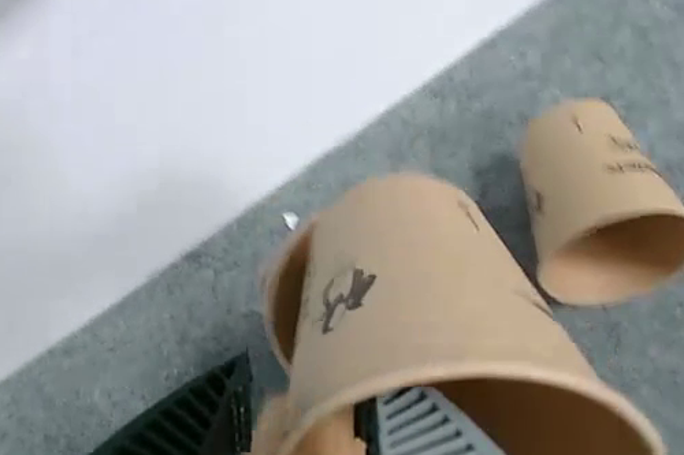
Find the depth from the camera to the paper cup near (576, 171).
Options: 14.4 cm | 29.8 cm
29.8 cm
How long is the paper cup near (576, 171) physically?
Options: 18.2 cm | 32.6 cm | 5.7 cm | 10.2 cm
10.2 cm
